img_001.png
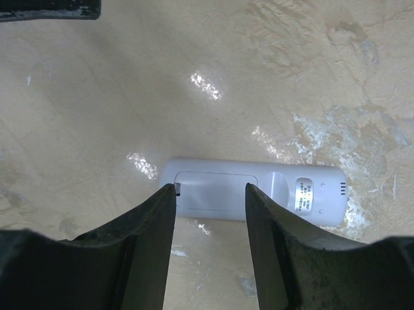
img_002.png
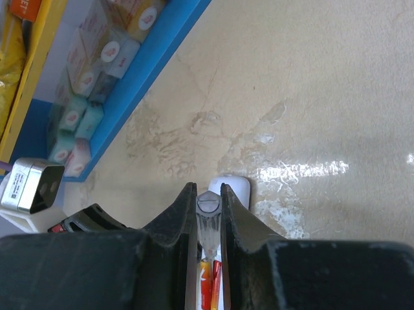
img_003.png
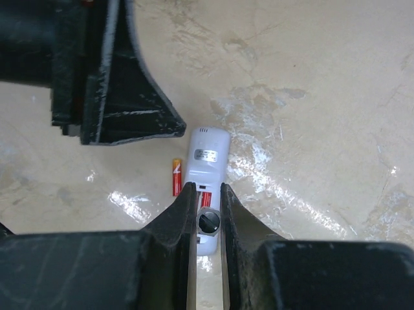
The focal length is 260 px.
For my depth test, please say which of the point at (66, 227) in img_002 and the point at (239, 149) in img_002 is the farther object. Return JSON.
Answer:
{"estimate": "point at (239, 149) in img_002"}
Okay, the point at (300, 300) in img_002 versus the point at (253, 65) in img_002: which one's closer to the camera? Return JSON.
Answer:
{"estimate": "point at (300, 300) in img_002"}
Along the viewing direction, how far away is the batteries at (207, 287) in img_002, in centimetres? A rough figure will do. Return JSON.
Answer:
{"estimate_cm": 22}
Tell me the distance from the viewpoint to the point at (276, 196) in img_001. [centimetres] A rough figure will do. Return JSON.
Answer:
{"estimate_cm": 18}
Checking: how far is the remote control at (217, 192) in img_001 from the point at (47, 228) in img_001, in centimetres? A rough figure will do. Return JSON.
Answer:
{"estimate_cm": 15}
